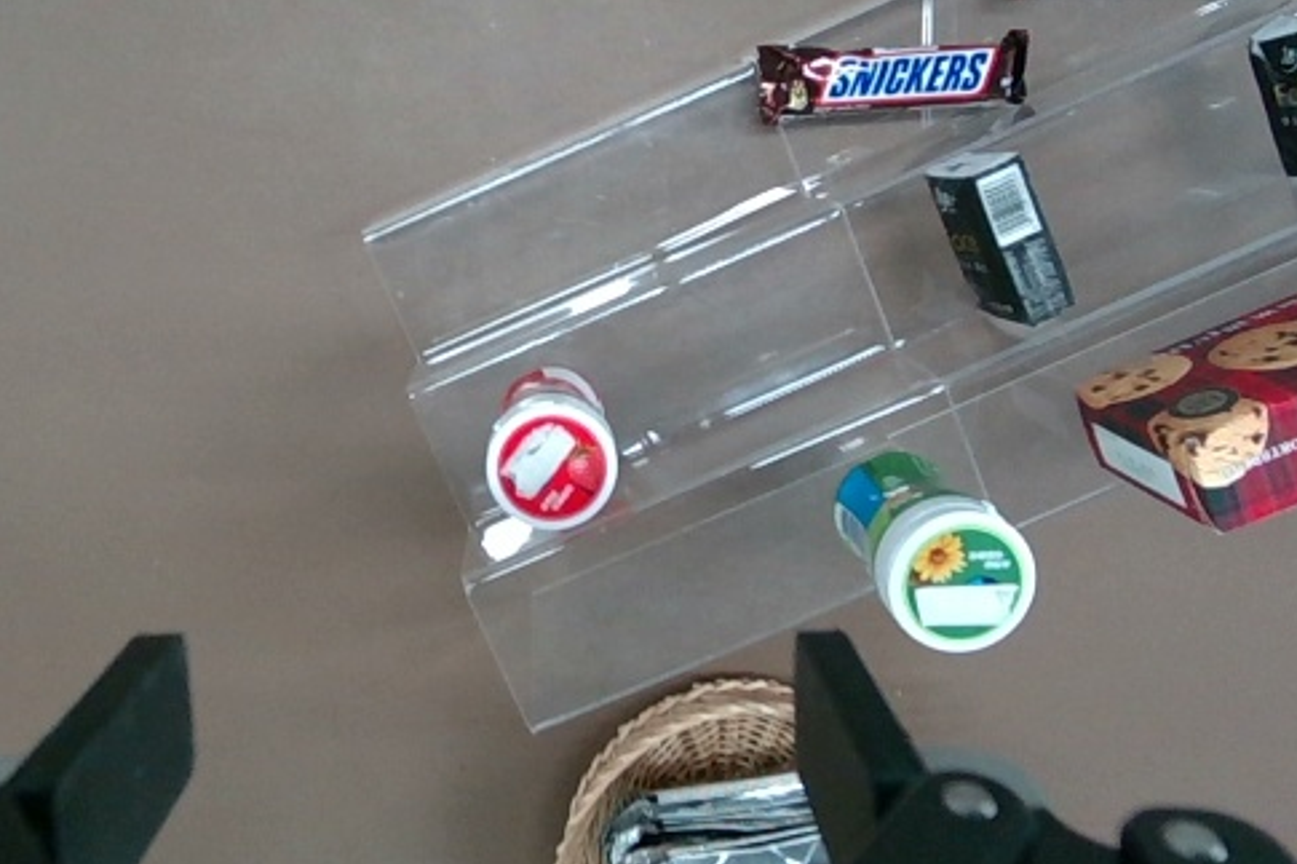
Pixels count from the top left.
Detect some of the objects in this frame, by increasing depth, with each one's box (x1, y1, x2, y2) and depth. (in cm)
1. white plastic jar: [834, 452, 1035, 653]; 34.2 cm
2. white plastic jar: [484, 366, 618, 530]; 39.2 cm
3. small black box: [925, 152, 1075, 324]; 45.5 cm
4. chocolate candy bar: [757, 29, 1030, 126]; 53.8 cm

